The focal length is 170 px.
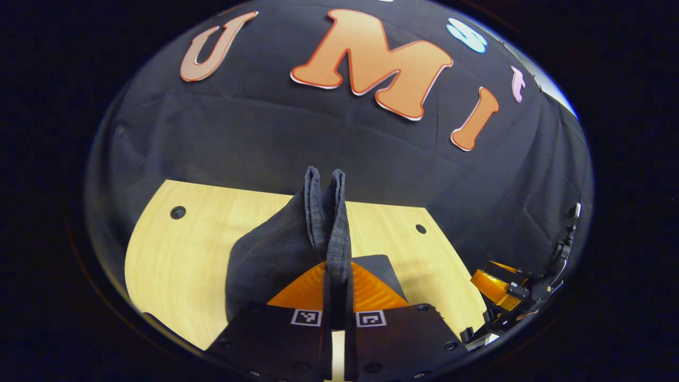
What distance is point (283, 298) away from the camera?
3.14 inches

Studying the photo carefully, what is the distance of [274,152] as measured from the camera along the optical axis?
1.490ft

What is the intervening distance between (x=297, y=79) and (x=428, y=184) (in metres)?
0.67

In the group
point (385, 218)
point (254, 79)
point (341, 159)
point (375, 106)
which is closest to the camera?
point (254, 79)

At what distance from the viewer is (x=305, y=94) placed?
1.111 feet

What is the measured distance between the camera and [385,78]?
1.052ft

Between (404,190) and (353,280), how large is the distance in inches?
24.89

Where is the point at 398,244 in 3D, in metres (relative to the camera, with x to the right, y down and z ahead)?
(0.221, 0.213, 0.581)

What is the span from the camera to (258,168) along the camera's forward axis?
0.49 meters

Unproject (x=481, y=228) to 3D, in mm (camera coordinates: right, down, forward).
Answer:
(996, 273, 852)

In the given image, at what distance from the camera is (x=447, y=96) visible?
1.189 feet

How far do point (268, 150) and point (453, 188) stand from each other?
0.83 meters

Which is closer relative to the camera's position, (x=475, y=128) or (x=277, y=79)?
(x=277, y=79)

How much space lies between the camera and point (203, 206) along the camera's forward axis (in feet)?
1.38

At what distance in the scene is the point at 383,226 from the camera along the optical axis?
643 mm

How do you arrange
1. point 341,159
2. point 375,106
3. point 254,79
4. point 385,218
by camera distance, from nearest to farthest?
1. point 254,79
2. point 375,106
3. point 341,159
4. point 385,218

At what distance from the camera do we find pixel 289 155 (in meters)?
0.47

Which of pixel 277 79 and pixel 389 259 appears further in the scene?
pixel 389 259

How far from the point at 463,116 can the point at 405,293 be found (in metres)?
0.69

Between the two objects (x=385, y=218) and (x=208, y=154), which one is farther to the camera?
(x=385, y=218)

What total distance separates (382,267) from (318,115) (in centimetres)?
51.5

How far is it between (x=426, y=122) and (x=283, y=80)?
43.0cm

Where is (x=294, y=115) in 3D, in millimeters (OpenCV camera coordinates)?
(-114, -228, 380)
